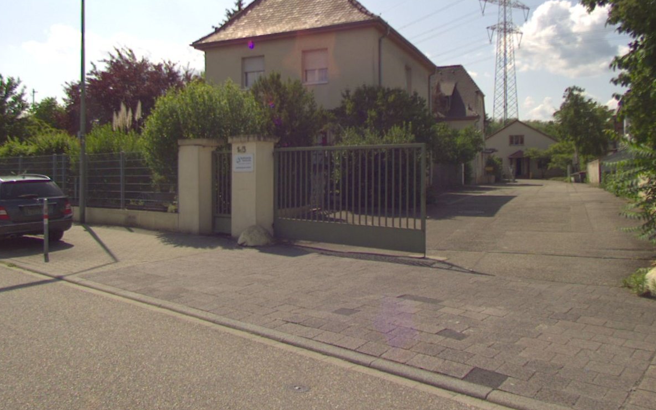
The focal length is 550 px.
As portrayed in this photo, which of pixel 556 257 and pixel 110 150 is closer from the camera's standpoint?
pixel 556 257

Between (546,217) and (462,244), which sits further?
(546,217)

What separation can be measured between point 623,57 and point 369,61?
51.0ft

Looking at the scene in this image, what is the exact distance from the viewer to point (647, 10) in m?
6.21

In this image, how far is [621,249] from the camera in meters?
10.8

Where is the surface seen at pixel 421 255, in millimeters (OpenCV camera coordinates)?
(1577, 824, 9637)

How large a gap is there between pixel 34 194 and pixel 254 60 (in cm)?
1510

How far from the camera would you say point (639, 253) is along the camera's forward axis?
10.4 meters

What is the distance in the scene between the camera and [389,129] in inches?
787

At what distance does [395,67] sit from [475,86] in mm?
31628

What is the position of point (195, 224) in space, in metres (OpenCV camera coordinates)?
(-2.98, 0.43, 12.31)

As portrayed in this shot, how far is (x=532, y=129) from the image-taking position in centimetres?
7715

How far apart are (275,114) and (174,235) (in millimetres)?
4718

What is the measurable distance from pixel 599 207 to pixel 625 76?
10931 mm

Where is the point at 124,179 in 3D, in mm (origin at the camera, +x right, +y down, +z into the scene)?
(-6047, -727, 15986)

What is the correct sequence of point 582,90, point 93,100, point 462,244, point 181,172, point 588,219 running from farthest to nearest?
1. point 582,90
2. point 93,100
3. point 588,219
4. point 181,172
5. point 462,244

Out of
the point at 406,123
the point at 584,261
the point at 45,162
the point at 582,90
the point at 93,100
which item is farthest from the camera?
the point at 582,90

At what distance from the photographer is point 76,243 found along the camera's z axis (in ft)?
37.3

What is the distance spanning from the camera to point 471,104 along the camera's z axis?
53.1 meters

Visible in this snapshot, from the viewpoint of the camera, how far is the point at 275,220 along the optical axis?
11483 millimetres

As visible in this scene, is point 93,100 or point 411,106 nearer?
point 411,106

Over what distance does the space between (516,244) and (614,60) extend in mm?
4919

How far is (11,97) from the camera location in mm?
46466
